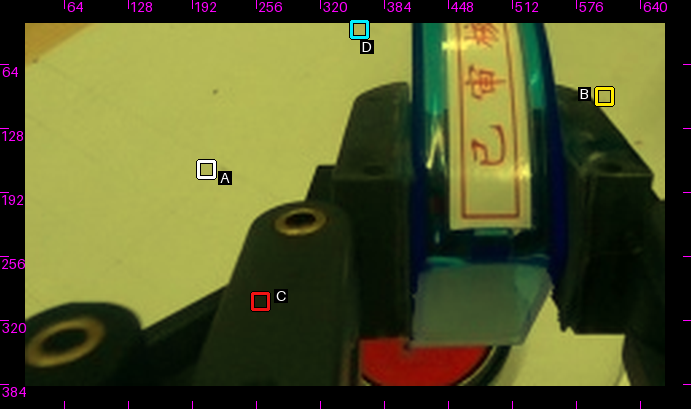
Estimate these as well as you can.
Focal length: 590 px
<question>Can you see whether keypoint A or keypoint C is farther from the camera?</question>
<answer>Keypoint A</answer>
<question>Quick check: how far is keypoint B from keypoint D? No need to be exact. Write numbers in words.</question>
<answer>One hundred forty-three millimetres</answer>
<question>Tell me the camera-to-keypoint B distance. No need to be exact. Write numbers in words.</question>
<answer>Two hundred seventy-seven millimetres</answer>
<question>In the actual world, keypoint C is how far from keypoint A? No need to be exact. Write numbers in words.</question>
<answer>Two hundred thirty-two millimetres</answer>
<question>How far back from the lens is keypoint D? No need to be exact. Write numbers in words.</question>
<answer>Three hundred thirty-five millimetres</answer>
